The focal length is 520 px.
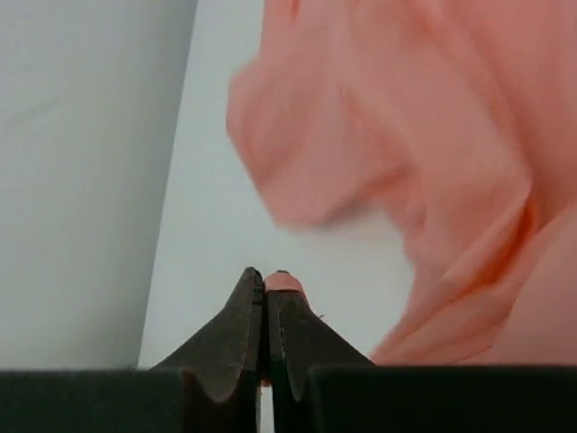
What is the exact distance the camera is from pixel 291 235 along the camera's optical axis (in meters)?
0.414

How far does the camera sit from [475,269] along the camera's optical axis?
229 millimetres

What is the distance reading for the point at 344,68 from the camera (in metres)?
0.303

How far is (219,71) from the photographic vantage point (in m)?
0.564

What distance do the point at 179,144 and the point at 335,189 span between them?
15.16 inches

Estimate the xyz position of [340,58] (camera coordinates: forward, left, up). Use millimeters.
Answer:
(306, -31, 94)

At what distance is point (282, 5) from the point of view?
43.8cm

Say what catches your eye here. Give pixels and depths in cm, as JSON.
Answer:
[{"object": "jacket", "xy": [477, 80], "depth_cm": 24.3}]

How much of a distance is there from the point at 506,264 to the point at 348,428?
8.42 inches

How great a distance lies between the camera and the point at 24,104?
0.635 metres

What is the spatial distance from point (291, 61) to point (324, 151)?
74mm

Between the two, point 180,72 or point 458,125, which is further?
point 180,72

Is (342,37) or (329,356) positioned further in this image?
(342,37)

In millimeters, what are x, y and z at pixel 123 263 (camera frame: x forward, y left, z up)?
(742, 238, -67)

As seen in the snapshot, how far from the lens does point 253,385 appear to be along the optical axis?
0.242 ft

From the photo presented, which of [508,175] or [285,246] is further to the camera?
[285,246]

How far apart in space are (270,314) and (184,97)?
57.6cm

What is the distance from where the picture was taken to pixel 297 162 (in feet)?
1.036
